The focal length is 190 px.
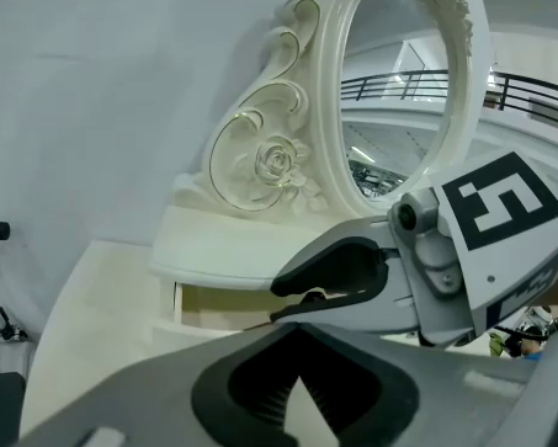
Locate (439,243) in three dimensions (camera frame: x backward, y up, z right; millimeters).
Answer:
(-85, -11, 91)

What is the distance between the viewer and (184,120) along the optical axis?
222 mm

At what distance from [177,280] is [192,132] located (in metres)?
0.200

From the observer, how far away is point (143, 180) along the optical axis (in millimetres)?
233

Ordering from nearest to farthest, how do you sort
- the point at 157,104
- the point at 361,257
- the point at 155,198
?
the point at 361,257 < the point at 157,104 < the point at 155,198

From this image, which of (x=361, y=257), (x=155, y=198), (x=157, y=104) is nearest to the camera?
(x=361, y=257)

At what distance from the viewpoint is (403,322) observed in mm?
83

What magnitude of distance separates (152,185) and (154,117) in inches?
3.65

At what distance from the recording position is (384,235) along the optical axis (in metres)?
0.125

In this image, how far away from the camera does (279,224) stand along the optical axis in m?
0.310

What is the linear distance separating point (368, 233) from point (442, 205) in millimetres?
59

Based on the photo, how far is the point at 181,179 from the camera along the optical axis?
0.765ft

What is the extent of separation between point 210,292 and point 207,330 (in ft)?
0.341

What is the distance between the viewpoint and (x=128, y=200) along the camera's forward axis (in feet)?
0.768

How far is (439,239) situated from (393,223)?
37 mm

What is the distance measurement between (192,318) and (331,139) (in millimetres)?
293

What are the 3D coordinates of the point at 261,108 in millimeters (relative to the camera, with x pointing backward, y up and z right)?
(-218, 146, -24)

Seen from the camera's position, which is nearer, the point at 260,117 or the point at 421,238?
the point at 421,238

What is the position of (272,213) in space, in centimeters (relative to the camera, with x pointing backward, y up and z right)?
(-29.5, 1.6, -1.0)

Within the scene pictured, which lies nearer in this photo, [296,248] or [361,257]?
[361,257]

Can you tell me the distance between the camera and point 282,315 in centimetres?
12.6

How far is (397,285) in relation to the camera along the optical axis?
9.8cm

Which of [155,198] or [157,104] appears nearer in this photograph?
[157,104]
